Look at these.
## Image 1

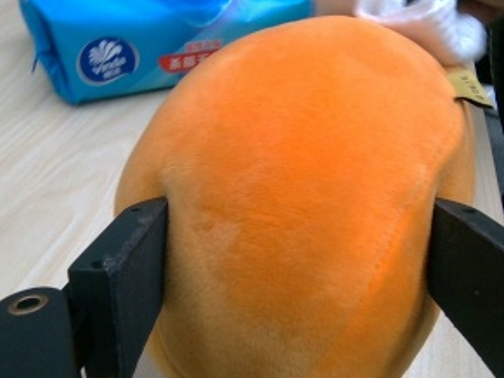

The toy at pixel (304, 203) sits 7.7 cm from the camera.
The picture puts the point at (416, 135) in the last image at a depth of 8.4 cm.
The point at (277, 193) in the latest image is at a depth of 7.8 cm.
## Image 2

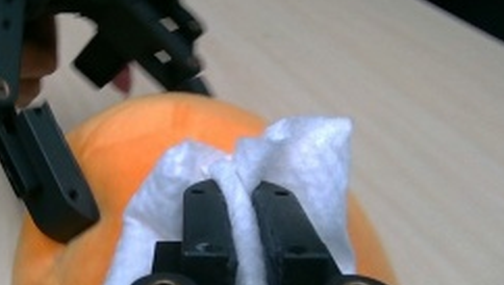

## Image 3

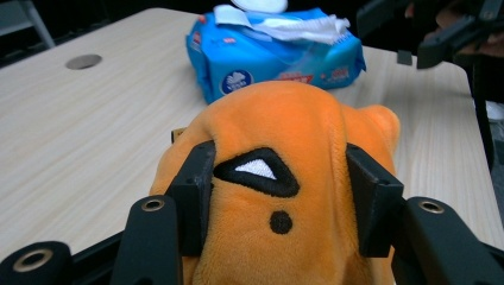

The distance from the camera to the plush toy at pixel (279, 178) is 8.3 cm.
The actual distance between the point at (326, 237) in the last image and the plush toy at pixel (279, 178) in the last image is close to 2.3 cm.
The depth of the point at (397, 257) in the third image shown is 7.1 cm.
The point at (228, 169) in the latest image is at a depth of 8.7 cm.
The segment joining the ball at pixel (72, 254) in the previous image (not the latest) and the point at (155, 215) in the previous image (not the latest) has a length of 2.6 cm.
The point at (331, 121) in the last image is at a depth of 9.4 cm.
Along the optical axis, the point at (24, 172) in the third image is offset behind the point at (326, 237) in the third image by 15.3 cm.
